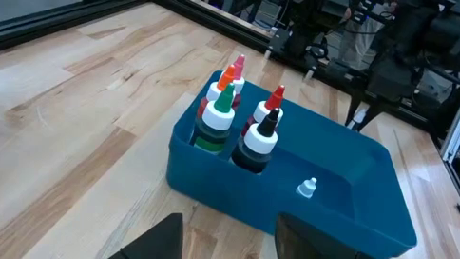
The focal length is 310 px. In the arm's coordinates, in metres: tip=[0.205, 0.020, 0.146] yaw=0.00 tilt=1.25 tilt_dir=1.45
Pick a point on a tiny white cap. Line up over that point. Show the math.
Tiny white cap: at (307, 188)
Where the gripper would land: below the image
Gap right in the image ≈ 0.143 m
Gap up in the image ≈ 0.175 m
Image right, in the arm's axes = (cos(yaw), sin(yaw)) = (cos(0.00), sin(0.00)) = (1.000, 0.000)
Image up, in the arm's axes = (-sin(yaw), cos(yaw)) = (0.000, 1.000)
Move = gap right · image right + gap up · image up = 0.143 · (1.000, 0.000) + 0.175 · (0.000, 1.000) = (0.143, 0.175) m
Target = tip + move = (0.205, 0.020) + (0.143, 0.175) = (0.348, 0.195) m
Length of the move = √(0.143² + 0.175²) = 0.226 m
Lined up before moving (within 0.02 m)? 0.226 ≥ 0.02, so no
